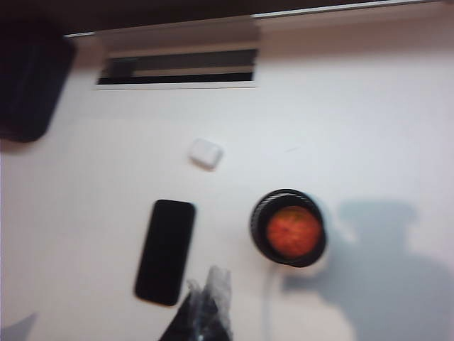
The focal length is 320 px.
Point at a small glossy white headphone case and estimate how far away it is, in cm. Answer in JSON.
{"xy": [206, 153], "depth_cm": 55.8}
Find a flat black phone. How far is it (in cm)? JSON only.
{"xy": [165, 250], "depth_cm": 52.9}
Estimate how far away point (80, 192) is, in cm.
64.4
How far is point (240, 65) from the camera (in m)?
0.621
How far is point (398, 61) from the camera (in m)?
0.520
